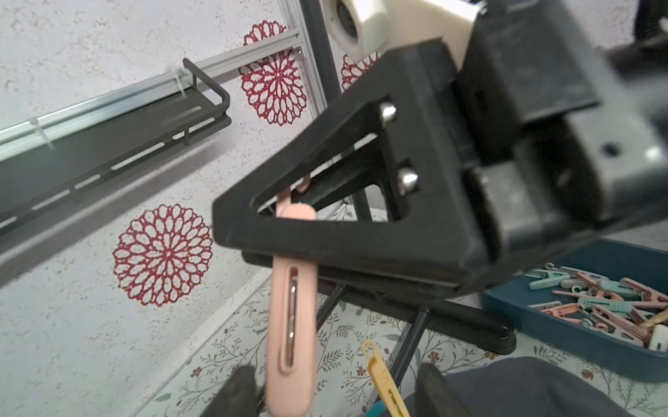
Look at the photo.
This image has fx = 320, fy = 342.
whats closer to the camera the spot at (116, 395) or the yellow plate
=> I can't find the yellow plate in this picture.
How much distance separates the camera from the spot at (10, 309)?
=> 429 millimeters
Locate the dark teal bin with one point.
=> (602, 352)
